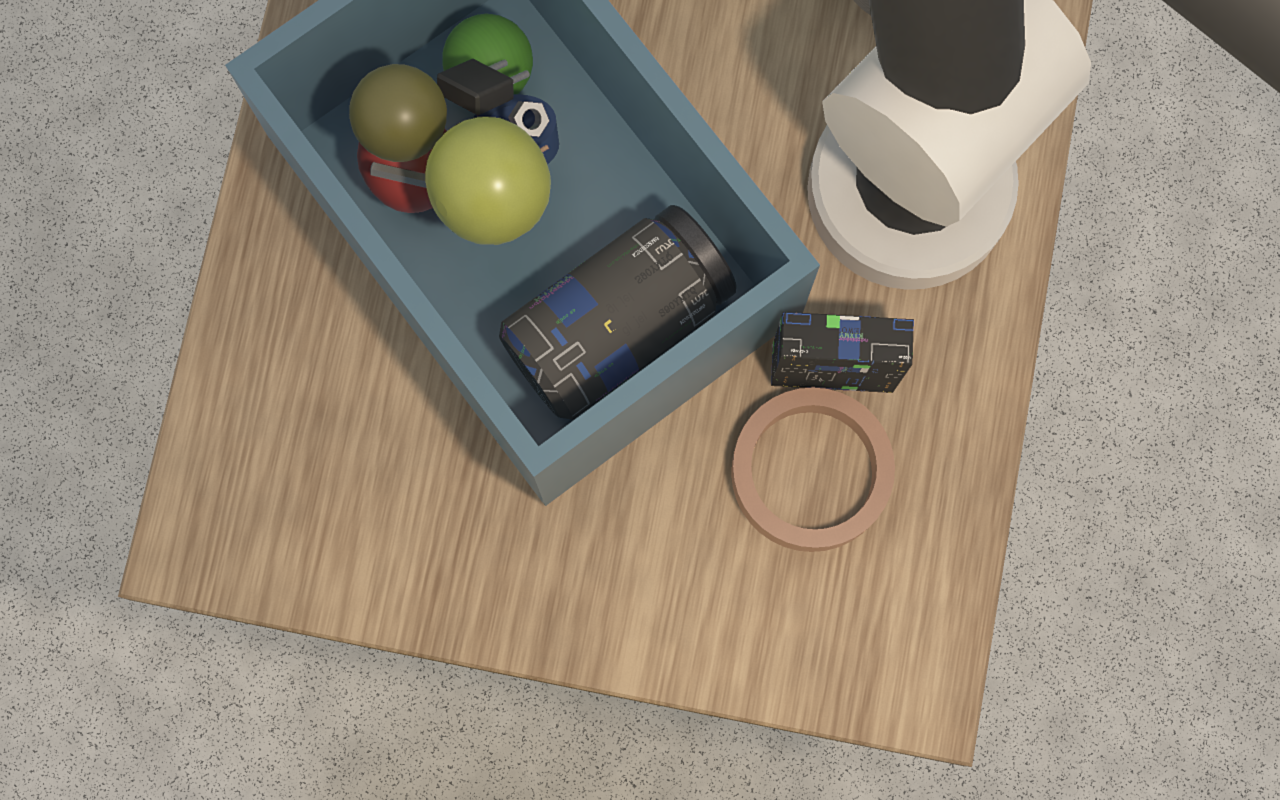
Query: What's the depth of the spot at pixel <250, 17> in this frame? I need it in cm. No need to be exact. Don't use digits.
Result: Two hundred six centimetres
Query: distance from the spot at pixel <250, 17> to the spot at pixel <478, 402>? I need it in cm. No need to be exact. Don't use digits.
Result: One hundred twenty centimetres
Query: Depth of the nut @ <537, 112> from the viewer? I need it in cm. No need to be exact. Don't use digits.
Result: One hundred seven centimetres
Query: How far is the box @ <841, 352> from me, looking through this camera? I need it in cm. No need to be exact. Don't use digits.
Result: One hundred four centimetres
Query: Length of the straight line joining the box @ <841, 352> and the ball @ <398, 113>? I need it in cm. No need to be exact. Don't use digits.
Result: Twenty-nine centimetres
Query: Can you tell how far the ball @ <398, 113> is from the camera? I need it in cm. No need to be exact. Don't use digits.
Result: One hundred three centimetres
